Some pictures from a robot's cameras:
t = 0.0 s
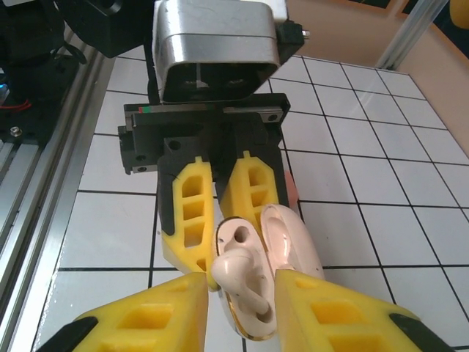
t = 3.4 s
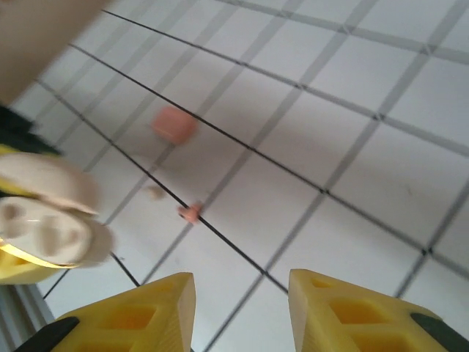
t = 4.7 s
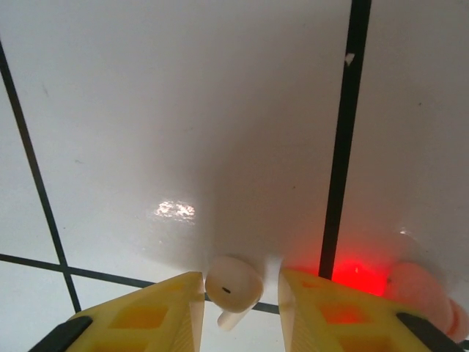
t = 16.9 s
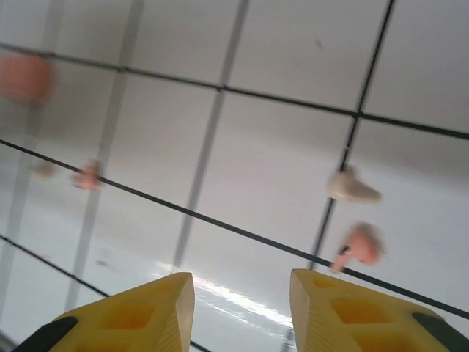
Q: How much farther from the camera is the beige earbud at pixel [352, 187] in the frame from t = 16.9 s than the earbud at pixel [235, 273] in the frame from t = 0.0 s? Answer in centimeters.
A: 8.0
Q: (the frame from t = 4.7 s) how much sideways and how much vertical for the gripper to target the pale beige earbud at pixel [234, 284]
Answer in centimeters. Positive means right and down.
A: -0.2, -0.6
